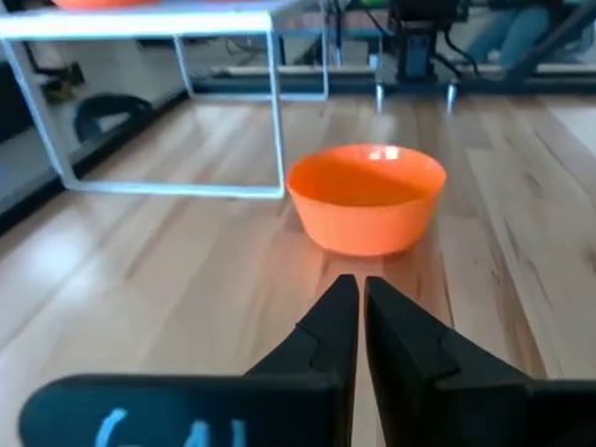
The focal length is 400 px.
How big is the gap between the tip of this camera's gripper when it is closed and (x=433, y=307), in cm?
15.1

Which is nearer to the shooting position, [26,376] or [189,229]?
[26,376]

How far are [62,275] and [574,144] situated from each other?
1.638ft

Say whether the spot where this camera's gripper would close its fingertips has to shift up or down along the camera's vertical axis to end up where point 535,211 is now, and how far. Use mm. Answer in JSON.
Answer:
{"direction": "up", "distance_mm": 30}

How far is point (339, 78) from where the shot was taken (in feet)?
2.036

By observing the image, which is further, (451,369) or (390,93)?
(390,93)

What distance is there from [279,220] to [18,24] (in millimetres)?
252

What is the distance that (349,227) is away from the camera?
0.255 m

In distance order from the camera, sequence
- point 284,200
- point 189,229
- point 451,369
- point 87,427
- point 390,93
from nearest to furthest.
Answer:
point 87,427 → point 451,369 → point 189,229 → point 284,200 → point 390,93

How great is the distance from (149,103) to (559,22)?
0.595 meters

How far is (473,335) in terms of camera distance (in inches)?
8.67

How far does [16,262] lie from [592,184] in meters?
0.482

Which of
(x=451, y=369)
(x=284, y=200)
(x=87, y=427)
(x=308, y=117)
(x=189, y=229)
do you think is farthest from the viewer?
(x=308, y=117)

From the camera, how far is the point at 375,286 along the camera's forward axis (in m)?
0.096

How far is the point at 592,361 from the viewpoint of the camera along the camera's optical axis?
0.650 feet

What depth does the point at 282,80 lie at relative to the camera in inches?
24.82

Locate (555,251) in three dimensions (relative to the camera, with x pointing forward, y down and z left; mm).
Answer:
(274, 20, -185)

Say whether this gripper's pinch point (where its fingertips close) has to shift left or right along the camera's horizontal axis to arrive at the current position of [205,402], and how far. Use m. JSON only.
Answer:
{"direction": "left", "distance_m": 0.027}

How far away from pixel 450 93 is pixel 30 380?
56.1 cm

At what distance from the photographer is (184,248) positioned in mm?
312

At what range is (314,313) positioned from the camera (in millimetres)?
80

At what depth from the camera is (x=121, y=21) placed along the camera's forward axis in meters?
0.317

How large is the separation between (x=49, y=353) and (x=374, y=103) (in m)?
0.486

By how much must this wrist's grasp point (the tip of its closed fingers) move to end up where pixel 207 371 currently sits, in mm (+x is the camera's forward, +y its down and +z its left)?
(110, 59, 66)

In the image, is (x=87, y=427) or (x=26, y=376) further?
(x=26, y=376)

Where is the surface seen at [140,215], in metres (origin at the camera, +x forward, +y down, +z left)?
(0.360, -0.007, 0.135)

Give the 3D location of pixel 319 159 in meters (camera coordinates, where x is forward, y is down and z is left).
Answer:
(0.309, -0.049, -0.017)
